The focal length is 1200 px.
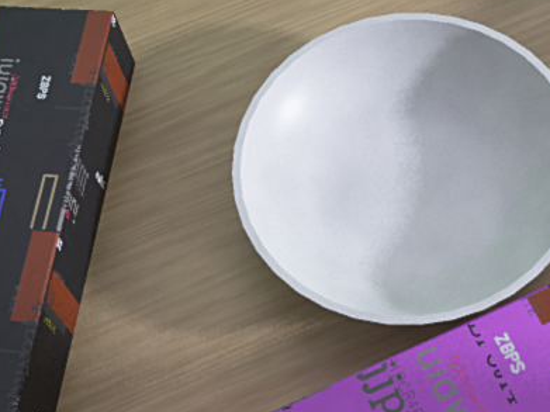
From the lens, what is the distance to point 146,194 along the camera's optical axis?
47.3cm

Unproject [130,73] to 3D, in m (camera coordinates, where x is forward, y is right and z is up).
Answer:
(0.494, -0.059, 0.054)

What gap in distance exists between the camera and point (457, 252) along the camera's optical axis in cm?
44.0

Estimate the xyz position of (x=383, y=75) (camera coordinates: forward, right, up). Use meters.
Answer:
(0.470, 0.042, 0.051)

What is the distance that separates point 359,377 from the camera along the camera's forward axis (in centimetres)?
40.4

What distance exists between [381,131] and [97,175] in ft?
0.364

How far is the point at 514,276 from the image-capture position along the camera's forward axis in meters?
0.415

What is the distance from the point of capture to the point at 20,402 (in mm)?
402

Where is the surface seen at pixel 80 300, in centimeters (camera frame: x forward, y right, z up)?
(45.5, -7.3, -3.5)

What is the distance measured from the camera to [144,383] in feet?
1.437

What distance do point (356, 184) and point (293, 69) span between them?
50 mm

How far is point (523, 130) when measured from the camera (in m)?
0.451

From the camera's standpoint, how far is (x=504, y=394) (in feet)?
1.295

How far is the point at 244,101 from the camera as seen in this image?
486mm
